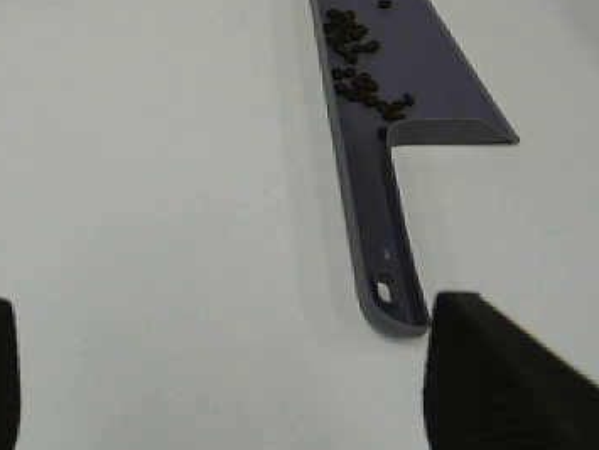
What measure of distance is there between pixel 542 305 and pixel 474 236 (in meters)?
0.052

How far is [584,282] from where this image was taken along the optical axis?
47.3cm

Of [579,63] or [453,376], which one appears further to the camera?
[579,63]

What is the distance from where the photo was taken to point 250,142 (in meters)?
0.518

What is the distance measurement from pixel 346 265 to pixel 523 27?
0.261 metres

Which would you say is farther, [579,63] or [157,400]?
[579,63]

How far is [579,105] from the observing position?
1.850ft

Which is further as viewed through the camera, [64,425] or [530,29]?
[530,29]

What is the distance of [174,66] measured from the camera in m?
0.555

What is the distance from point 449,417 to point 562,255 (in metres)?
0.390

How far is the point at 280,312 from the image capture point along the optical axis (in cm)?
44.0

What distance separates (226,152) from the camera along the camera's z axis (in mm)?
510

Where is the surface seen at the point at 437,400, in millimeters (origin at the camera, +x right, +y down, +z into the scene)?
(19, 24, 120)

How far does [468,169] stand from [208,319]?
7.57 inches

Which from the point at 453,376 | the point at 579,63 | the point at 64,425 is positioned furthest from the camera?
the point at 579,63

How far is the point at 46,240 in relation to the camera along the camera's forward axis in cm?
45.7

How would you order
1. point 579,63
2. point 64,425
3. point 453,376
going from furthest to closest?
point 579,63
point 64,425
point 453,376

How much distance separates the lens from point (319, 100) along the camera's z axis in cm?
54.8

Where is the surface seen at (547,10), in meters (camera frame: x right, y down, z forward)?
(0.183, -0.159, 0.625)

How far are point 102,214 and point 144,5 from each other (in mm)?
197

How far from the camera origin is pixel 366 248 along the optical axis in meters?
0.464

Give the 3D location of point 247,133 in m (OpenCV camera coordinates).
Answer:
(-0.033, -0.057, 0.521)

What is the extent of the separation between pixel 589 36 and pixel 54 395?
44.1 cm
